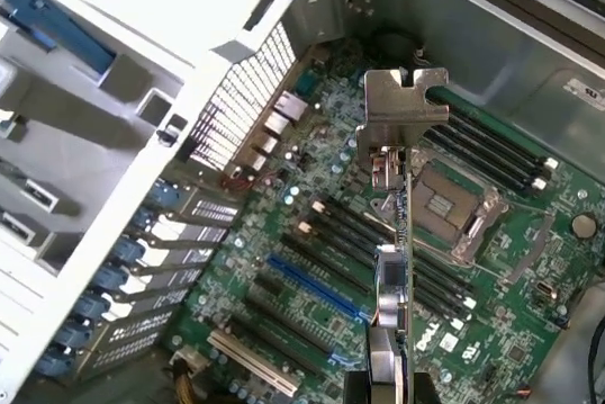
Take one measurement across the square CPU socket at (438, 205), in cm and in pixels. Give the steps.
Physical span ≈ 4.8 cm
Opposite edges: (424, 228), (454, 182)
Span in pixels = √((454 - 424)² + (228 - 182)²) = 55 px
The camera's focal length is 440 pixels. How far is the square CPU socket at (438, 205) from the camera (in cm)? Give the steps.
Depth = focal length × physical span / span in pixels = 440 × 4.8 / 55 = 38.4 cm
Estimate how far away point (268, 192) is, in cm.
39.2
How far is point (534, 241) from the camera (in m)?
0.373
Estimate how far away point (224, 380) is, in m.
0.378
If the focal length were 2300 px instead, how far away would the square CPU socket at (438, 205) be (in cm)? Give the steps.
Depth = focal length × physical span / span in pixels = 2300 × 4.8 / 55 = 200.7 cm
